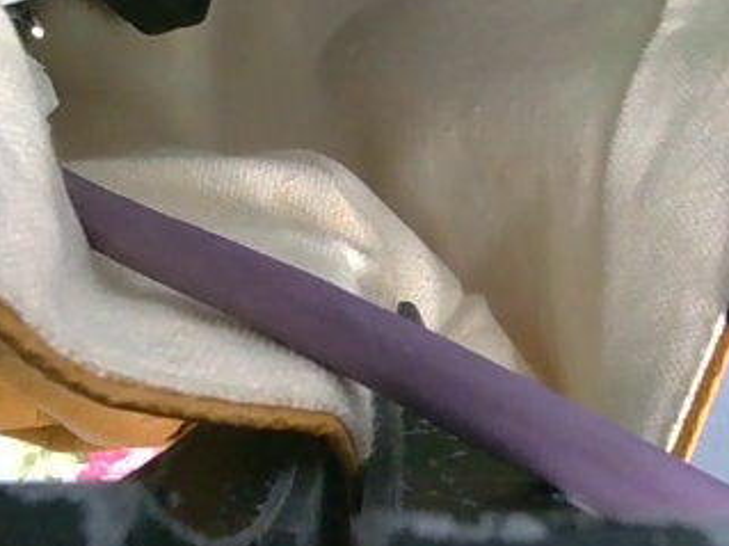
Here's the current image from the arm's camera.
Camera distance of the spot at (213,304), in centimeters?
11.4 centimetres
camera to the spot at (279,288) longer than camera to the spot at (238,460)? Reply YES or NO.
YES
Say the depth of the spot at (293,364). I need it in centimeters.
10.7 centimetres
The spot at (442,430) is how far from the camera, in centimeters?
9.5 centimetres
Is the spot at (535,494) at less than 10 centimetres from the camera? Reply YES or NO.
YES
